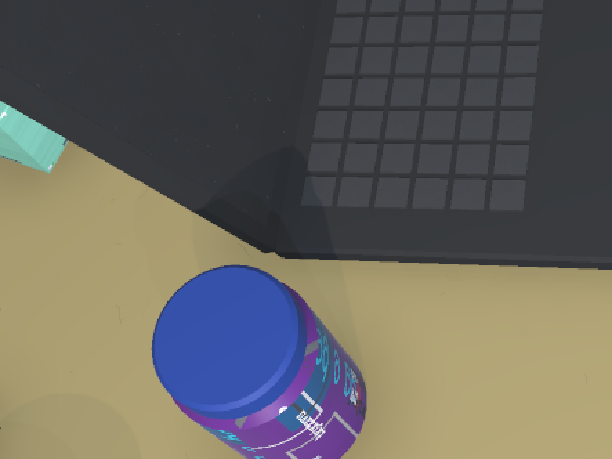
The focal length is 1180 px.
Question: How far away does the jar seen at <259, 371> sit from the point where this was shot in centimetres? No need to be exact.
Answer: 46 cm

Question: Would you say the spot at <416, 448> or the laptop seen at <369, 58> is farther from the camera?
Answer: the laptop seen at <369, 58>

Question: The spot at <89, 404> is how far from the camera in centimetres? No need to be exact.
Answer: 59 cm

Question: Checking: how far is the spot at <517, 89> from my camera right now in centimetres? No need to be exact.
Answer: 58 cm

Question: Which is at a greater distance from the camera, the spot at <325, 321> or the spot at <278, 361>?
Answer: the spot at <325, 321>

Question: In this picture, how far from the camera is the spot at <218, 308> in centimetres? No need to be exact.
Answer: 47 cm

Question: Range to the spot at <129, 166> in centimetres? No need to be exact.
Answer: 52 cm

